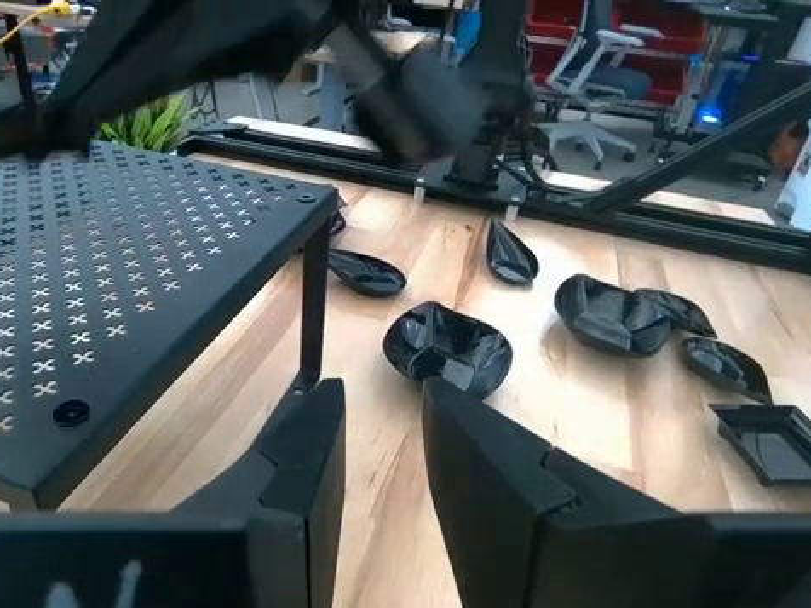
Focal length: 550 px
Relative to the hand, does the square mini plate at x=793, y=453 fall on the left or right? right
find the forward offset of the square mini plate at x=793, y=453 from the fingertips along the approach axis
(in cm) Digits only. 19.0
